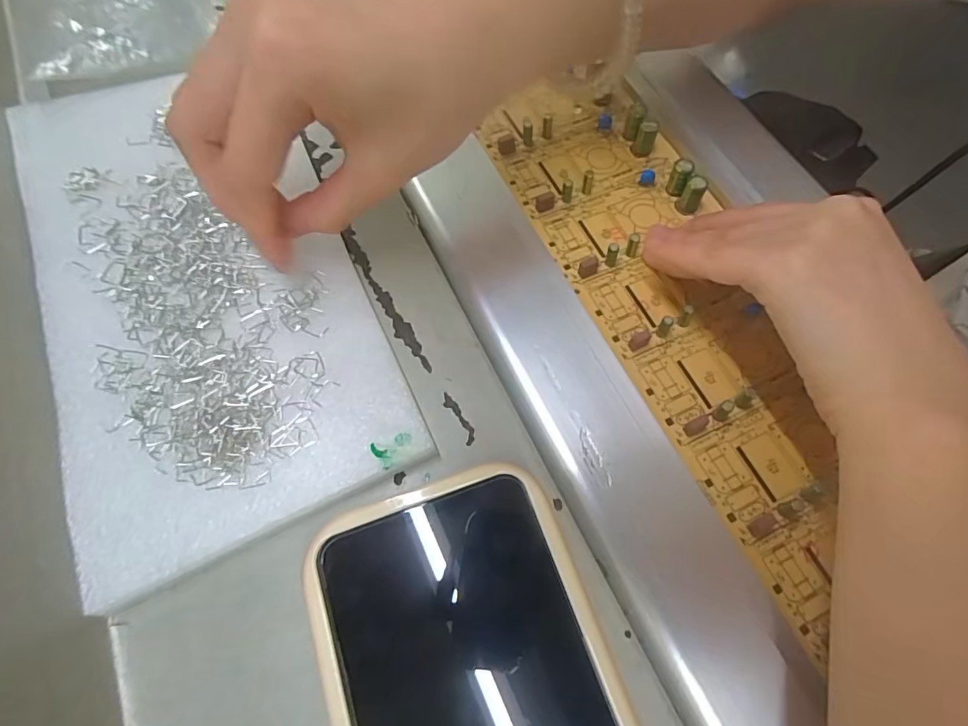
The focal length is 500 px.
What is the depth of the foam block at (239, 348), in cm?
20.6
